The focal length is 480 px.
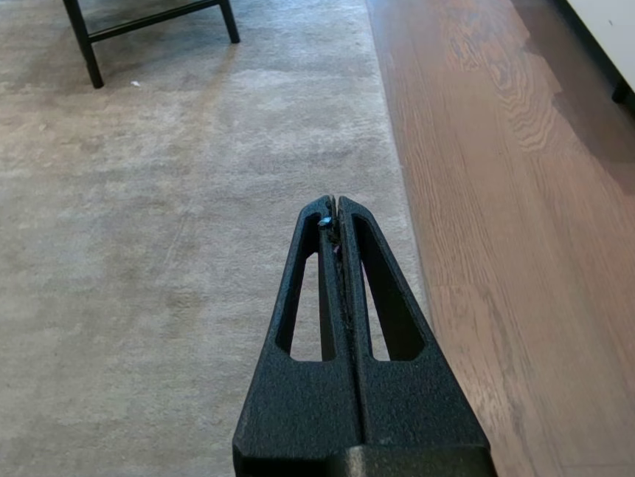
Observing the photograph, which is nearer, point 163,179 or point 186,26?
point 163,179

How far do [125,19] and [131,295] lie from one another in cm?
101.1

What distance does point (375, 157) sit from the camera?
41.35 inches

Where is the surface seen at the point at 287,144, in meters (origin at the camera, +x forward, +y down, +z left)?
(1.085, -0.215, 0.072)

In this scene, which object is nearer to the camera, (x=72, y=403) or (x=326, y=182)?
(x=72, y=403)

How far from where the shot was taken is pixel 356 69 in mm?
1248

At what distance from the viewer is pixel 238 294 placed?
854 millimetres

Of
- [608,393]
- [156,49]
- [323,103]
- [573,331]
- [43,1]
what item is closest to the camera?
[608,393]

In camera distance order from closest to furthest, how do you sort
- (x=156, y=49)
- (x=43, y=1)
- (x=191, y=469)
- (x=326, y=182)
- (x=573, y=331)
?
(x=191, y=469) < (x=573, y=331) < (x=326, y=182) < (x=156, y=49) < (x=43, y=1)

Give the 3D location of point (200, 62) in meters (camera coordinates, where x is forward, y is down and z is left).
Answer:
(1.296, -0.487, 0.327)

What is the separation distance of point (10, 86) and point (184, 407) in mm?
1081

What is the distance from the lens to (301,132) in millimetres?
1108

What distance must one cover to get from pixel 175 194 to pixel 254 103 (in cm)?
33.2

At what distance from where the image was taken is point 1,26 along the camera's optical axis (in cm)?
147.0

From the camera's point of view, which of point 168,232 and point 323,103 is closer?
point 168,232

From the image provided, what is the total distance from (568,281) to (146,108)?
101.8cm

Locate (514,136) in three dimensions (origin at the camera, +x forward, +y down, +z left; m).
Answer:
(1.081, -0.226, -0.437)

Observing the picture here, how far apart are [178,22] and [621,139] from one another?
1226 mm

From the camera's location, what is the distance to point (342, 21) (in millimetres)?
1402

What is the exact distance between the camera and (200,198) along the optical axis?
995 mm

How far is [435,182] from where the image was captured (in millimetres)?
1003

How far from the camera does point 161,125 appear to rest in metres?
1.139

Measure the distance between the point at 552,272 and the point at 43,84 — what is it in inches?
52.43
